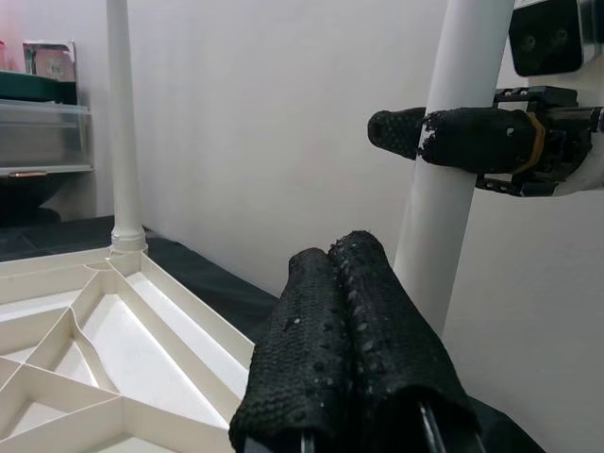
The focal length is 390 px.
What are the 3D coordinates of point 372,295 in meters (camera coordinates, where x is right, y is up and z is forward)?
(0.012, -0.012, 0.068)

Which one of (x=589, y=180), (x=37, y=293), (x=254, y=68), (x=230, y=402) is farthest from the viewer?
(x=254, y=68)

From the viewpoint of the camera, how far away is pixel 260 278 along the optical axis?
0.782 metres

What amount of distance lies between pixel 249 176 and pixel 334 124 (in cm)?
22.6

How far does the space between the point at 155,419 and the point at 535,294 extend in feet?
1.412

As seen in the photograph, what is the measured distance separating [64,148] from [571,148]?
1.125 meters

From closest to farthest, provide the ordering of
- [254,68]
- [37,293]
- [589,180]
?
[589,180] < [37,293] < [254,68]

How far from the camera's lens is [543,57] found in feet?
0.714

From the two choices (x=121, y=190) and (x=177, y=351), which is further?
(x=121, y=190)

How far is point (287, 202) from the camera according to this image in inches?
28.14

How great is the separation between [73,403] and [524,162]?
36.4 centimetres

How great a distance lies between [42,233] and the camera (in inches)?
34.73

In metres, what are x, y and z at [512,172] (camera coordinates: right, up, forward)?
(0.111, 0.028, 0.206)

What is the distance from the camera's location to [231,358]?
42.2 cm

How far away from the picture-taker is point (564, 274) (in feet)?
1.448

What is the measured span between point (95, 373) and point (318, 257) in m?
0.373

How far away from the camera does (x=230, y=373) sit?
396mm

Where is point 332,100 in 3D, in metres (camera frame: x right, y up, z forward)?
(0.046, 0.202, 0.627)

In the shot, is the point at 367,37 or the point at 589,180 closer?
the point at 589,180

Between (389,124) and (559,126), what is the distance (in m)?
0.086

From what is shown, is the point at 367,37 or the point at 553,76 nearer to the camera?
the point at 553,76

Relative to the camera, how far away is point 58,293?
0.530 m

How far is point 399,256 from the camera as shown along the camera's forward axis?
0.231m
